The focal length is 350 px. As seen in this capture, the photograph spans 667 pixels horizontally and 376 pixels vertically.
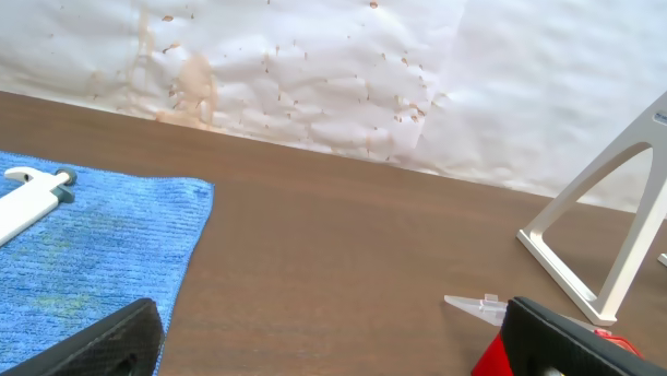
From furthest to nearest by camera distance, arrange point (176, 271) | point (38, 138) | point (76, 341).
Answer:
point (38, 138) > point (176, 271) > point (76, 341)

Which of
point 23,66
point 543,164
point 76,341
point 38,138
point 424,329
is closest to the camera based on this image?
point 76,341

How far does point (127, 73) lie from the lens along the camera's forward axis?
1.751 feet

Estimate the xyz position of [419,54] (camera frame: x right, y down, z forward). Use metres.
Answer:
(0.140, -0.217, 0.579)

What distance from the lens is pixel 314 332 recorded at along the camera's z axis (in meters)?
0.300

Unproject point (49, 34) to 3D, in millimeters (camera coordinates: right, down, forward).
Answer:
(-411, -222, 498)

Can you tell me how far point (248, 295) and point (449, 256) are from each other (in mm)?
265

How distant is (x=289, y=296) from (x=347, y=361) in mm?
77

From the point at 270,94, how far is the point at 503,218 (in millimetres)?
435

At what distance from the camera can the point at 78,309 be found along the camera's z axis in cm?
25.5

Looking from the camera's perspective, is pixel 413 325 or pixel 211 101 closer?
pixel 413 325

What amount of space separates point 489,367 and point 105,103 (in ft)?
2.034

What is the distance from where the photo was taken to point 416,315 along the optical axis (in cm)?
35.1

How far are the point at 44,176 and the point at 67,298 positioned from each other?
0.147 meters

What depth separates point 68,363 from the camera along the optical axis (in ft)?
0.220

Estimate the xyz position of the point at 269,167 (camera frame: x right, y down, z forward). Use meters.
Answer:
(-0.096, -0.030, 0.527)

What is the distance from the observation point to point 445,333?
33.9 cm

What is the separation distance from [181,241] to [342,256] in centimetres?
17.0

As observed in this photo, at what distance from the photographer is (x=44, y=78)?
521 millimetres

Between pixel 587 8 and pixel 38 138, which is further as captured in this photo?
pixel 587 8

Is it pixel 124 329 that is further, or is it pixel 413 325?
pixel 413 325

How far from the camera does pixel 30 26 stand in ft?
1.612

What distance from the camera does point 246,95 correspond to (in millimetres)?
572
